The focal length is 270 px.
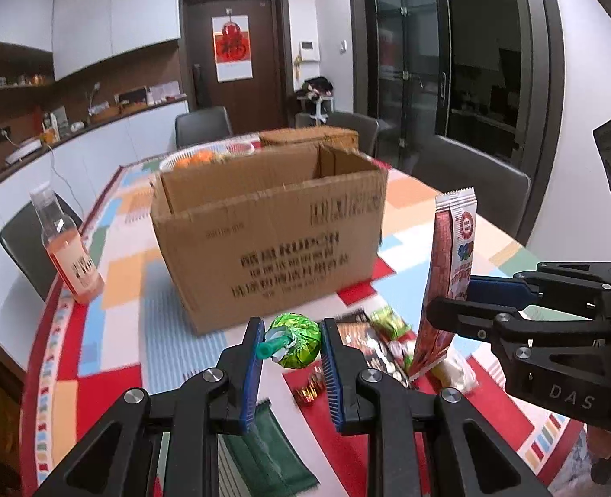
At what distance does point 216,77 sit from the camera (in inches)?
76.58

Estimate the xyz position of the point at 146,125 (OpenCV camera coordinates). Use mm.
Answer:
(-1144, -917, 1541)

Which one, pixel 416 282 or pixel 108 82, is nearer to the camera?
pixel 416 282

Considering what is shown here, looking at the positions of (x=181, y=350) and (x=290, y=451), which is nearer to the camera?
(x=290, y=451)

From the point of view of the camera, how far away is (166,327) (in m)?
0.282

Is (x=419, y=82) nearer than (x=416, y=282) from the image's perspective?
No

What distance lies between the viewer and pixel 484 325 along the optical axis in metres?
0.102

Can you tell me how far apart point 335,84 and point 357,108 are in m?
0.384

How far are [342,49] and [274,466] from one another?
7.926ft

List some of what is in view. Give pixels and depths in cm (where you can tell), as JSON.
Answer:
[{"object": "green-wrapped lollipop", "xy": [297, 339], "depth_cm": 10.9}, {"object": "open cardboard box", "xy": [268, 233], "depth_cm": 23.5}, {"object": "white fruit basket", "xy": [204, 156]}]

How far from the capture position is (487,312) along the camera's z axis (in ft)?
0.350

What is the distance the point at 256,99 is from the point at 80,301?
2455 millimetres

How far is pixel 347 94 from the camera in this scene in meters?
1.911

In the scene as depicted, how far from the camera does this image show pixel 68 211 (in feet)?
2.214

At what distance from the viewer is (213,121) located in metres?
1.564

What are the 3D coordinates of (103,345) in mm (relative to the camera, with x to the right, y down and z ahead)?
(-255, 122, 249)

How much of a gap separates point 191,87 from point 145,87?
0.410 m

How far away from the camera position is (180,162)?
0.661 metres
